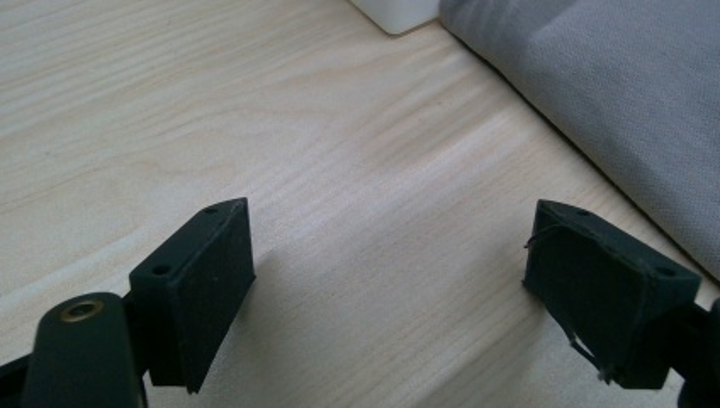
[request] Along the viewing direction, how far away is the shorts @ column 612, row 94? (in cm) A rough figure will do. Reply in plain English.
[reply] The shorts @ column 612, row 94 sits about 11 cm away.
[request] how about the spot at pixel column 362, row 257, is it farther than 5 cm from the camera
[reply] yes
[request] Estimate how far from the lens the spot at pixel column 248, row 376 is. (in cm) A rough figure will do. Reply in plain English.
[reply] Roughly 9 cm from the viewpoint.
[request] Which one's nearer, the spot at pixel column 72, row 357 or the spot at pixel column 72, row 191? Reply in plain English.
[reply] That's the spot at pixel column 72, row 357.
